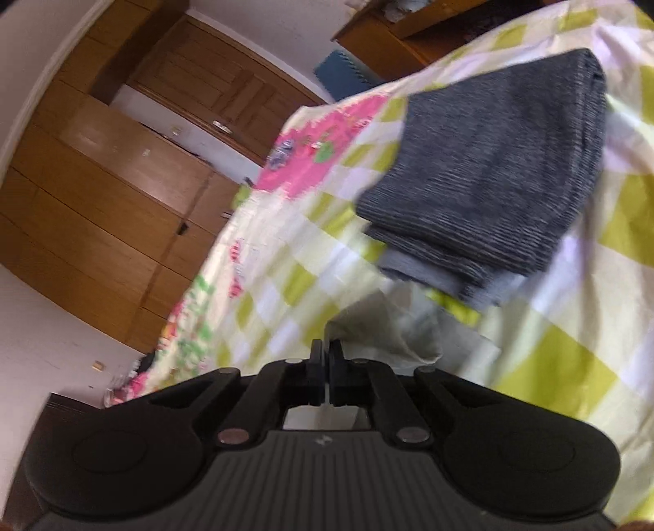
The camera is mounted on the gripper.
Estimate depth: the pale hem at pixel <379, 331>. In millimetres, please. The depth is 143 millimetres.
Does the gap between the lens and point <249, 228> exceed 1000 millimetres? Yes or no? No.
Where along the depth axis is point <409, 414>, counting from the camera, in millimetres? Maybe 64 millimetres.
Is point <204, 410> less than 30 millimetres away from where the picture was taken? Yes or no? No.
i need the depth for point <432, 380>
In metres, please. Its depth is about 0.079 metres.
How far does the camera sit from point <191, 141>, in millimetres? Depth: 2325 millimetres.
